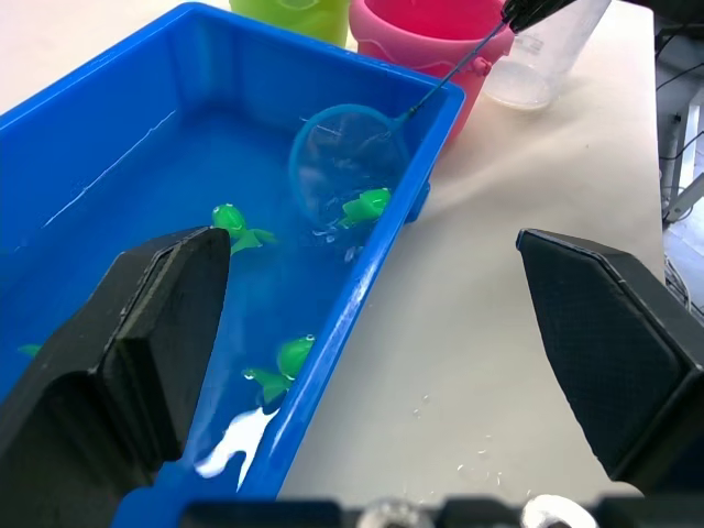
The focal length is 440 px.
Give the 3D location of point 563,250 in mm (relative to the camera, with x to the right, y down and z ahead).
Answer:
(40, -2, 80)

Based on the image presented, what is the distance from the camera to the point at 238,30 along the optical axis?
269 mm

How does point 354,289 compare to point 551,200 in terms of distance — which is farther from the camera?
point 551,200

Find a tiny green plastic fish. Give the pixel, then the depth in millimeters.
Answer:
(367,202), 245 millimeters

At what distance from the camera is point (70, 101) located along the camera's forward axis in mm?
223

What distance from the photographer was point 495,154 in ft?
1.147

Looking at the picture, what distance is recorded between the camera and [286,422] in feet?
0.453

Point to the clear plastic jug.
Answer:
(545, 55)

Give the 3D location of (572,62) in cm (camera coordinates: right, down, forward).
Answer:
(18.8, -16.9, 36.0)

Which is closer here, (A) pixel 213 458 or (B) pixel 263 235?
(A) pixel 213 458

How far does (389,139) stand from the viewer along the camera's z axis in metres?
0.265

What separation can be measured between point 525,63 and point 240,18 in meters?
0.232

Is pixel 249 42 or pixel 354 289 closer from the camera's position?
pixel 354 289

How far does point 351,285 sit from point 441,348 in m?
0.092

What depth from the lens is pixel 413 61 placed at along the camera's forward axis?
0.855 feet

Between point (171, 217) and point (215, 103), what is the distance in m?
0.104

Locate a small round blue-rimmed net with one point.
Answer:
(342, 165)

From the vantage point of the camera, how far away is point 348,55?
256mm

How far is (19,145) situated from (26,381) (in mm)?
209

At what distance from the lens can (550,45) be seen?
0.343 m
